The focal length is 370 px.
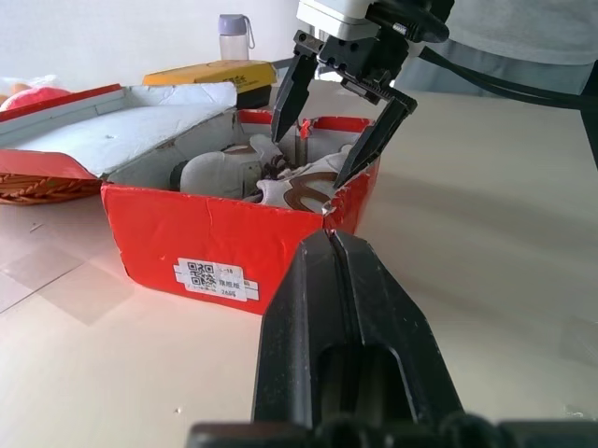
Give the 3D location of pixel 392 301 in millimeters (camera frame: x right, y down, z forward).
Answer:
(17, 13, 67)

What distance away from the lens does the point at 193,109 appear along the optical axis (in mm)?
346

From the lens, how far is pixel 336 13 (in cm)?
19.0

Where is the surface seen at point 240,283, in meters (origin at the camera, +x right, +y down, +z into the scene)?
(-0.034, 0.032, 0.210)

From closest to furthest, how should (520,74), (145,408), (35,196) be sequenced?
(145,408) → (35,196) → (520,74)

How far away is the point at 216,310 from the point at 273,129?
0.154 meters

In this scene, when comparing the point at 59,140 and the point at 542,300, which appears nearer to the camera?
the point at 542,300

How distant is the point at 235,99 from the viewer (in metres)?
0.356

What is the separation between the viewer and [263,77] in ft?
2.038

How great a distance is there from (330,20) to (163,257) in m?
0.165

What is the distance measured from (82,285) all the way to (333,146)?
8.99 inches

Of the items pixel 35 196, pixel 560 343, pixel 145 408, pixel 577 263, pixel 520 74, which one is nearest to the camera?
pixel 145 408

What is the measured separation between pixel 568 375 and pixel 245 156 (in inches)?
9.61

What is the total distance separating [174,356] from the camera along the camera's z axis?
19.5 centimetres

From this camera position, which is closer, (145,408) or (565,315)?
(145,408)

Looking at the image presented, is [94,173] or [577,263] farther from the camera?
[577,263]

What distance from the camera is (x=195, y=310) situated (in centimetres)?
22.4

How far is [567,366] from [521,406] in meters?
0.044

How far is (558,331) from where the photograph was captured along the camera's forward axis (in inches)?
8.37

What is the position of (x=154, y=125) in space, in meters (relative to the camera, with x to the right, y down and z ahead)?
(-0.123, -0.087, 0.307)

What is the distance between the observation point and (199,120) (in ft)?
1.021

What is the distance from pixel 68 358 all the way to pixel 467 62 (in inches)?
32.86

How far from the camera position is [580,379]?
0.185m
